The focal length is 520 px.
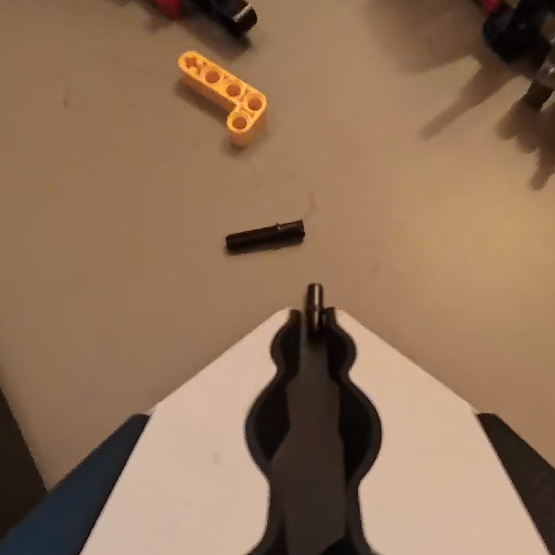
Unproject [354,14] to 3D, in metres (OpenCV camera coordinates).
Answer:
(0.027, -0.086, 0.193)

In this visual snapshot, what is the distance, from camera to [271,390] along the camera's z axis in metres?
0.10

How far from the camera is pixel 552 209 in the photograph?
6.52 inches

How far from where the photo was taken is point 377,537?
6.6 centimetres

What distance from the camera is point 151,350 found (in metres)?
0.15

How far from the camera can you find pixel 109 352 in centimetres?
15.6

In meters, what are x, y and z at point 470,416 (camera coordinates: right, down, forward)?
(0.035, 0.026, 0.089)

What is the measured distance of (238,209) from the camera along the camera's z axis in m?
0.17

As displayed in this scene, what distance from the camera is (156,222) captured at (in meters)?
0.17

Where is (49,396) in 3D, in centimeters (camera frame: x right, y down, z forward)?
(-6.5, 3.6, 15.2)

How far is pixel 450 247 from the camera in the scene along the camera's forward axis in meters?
0.16

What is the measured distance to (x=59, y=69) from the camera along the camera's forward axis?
18.9cm
